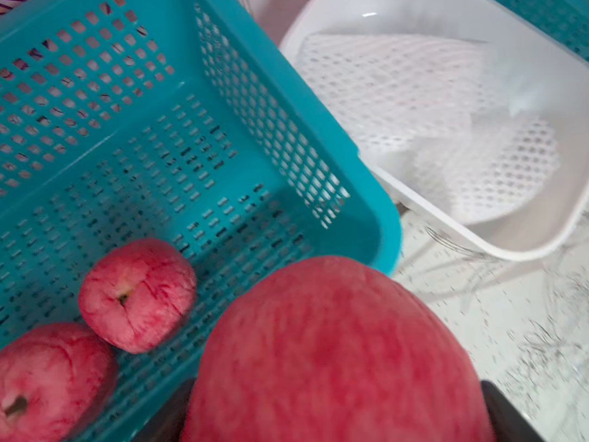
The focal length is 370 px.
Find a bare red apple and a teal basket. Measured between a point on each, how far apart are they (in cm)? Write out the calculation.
Bare red apple: at (42, 389), depth: about 21.6 cm
Teal basket: at (122, 116), depth: about 30.8 cm
Gap in the image plane: about 16.9 cm
Depth gap = 30.8 - 21.6 = 9.2 cm
Straight-line distance = sqrt(gap in the image plane^2 + depth gap^2) = sqrt(16.9^2 + 9.2^2) = 19.2 cm
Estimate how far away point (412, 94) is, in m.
0.287
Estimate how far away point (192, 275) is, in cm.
26.8
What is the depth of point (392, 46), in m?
0.290
